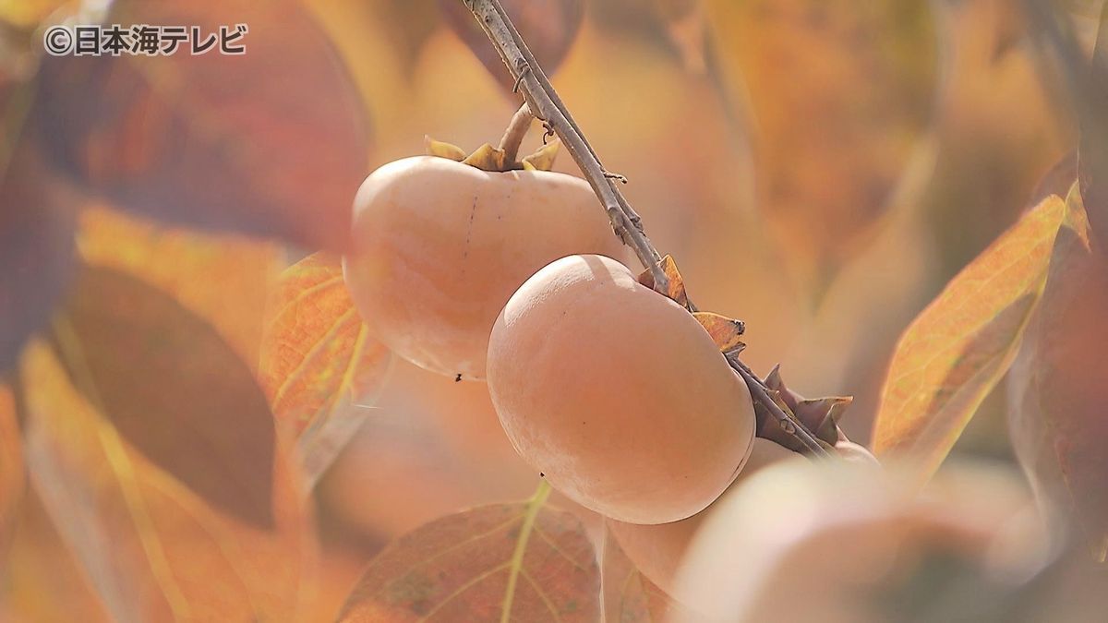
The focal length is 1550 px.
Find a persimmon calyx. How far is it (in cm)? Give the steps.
Pixel: (494, 156)
Edges: (427, 150), (553, 161)
Span in pixels = √((553 - 427)² + (161 - 150)²) = 126 px
Physical span ≈ 3.2 cm
Distance from the camera = focal length × physical span / span in pixels = 1550 × 3.2 / 126 = 39.4 cm
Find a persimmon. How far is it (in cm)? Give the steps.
Pixel: (862, 545)
Edges: (686, 557), (1041, 531)
Span in pixels = √((1041 - 686)² + (557 - 531)²) = 356 px
Physical span ≈ 7.4 cm
Distance from the camera = focal length × physical span / span in pixels = 1550 × 7.4 / 356 = 32.2 cm
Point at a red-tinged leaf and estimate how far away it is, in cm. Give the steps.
Pixel: (964, 342)
Edges: (891, 456), (1054, 197)
Span in pixels = √((1054 - 891)² + (456 - 197)²) = 306 px
Physical span ≈ 7.9 cm
Distance from the camera = focal length × physical span / span in pixels = 1550 × 7.9 / 306 = 40.0 cm
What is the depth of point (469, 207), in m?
0.363
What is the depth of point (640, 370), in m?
0.315
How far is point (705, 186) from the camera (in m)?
0.430
